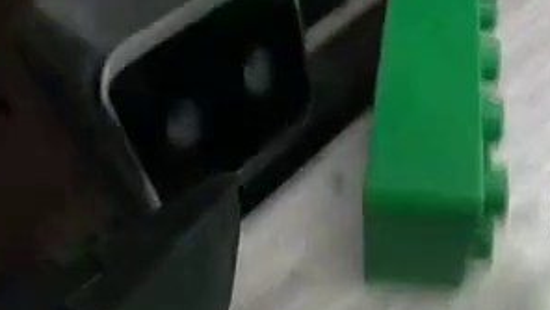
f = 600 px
Is the long green block at x=426, y=123 less than 6 centimetres out from the lens? Answer yes or no.
Answer:
no
Is the point at x=181, y=26 less than 20 centimetres out from the lens? Answer yes or no.
Answer:
yes
Is the point at x=322, y=51 less than 30 centimetres out from the lens? Answer yes or no.
Answer:
yes
Is the point at x=537, y=197 less than 20 centimetres out from the lens? Answer yes or no.
Answer:
yes
Is the point at x=121, y=143 less than 20 centimetres out from the lens? Answer yes or no.
Answer:
yes
Is the point at x=521, y=28 less than 24 centimetres out from the lens? Answer yes or no.
Answer:
yes
